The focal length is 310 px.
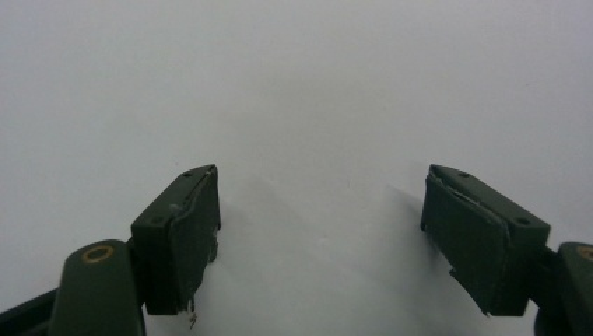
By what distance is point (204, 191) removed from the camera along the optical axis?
0.279 feet

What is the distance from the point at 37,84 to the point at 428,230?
186 mm

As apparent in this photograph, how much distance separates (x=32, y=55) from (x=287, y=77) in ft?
0.429

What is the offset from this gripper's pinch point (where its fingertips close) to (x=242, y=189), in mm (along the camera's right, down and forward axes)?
(-30, 2, 10)

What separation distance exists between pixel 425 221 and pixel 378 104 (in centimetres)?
6.4

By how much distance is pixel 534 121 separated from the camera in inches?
5.84

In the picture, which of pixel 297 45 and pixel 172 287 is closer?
pixel 172 287

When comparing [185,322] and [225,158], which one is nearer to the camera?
[185,322]

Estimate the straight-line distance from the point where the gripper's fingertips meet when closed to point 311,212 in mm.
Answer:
13

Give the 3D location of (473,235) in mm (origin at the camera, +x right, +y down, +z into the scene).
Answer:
(42, 16, 71)

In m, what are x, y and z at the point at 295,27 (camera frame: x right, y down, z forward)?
(0.000, -0.081, 0.174)

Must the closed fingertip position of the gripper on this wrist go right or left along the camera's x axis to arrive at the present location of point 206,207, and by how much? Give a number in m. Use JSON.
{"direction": "left", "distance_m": 0.034}

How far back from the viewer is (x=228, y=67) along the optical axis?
15.6 centimetres

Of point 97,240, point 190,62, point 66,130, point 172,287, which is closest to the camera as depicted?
point 172,287

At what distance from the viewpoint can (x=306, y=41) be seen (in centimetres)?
16.8

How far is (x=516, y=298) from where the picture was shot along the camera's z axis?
2.51 inches

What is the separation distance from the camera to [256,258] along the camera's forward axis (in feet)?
0.360

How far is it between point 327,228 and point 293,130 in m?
0.048

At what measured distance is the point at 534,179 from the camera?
0.132 meters

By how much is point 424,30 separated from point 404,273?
0.466 feet

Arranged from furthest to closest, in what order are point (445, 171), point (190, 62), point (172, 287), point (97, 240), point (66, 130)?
1. point (190, 62)
2. point (66, 130)
3. point (97, 240)
4. point (445, 171)
5. point (172, 287)

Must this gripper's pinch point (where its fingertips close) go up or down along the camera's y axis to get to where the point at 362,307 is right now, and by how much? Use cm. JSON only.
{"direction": "down", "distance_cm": 4.1}

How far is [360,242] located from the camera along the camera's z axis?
11.4cm

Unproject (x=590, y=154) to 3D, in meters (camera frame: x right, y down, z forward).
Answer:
(0.136, -0.006, 0.140)

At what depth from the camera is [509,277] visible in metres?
0.062

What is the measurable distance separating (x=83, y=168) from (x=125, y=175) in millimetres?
18

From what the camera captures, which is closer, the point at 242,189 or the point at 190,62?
the point at 242,189
